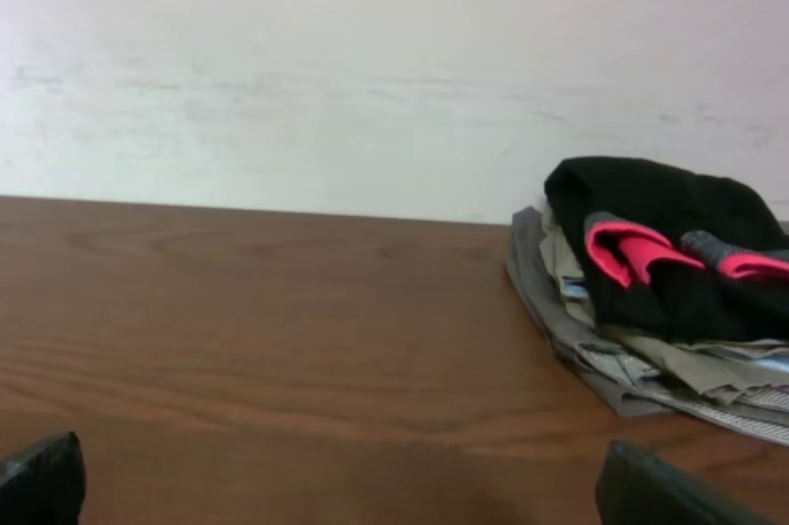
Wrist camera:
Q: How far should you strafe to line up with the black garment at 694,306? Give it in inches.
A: right 8.4
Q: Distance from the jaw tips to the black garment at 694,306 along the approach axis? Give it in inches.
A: 8.3
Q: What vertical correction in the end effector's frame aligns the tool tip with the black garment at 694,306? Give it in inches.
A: down 2.7
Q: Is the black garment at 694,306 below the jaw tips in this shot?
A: no
